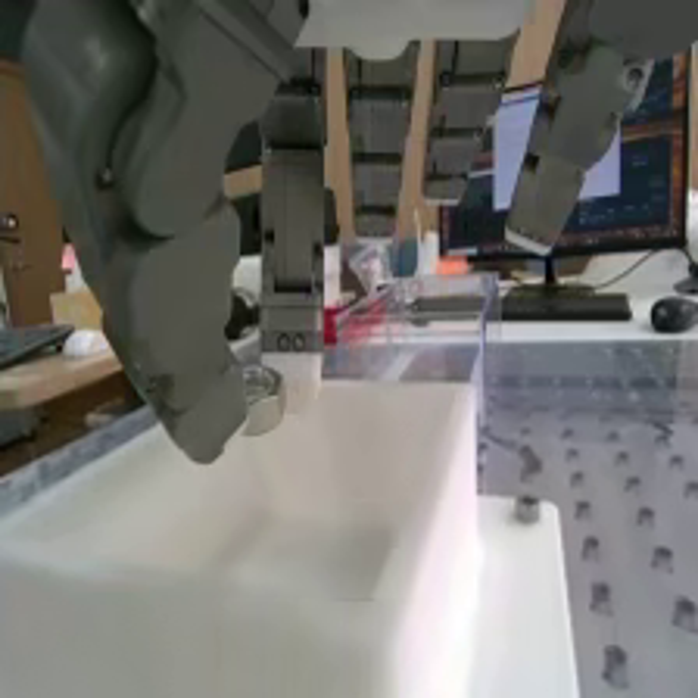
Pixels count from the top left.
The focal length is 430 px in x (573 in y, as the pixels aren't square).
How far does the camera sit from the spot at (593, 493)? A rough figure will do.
It's 20 cm away.
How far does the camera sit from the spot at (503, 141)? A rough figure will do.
It's 105 cm away.
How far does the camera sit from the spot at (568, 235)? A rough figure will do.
It's 99 cm away.
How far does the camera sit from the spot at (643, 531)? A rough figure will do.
It's 17 cm away.
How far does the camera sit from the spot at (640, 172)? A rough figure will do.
It's 92 cm away.
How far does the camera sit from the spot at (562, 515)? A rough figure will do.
It's 19 cm away.
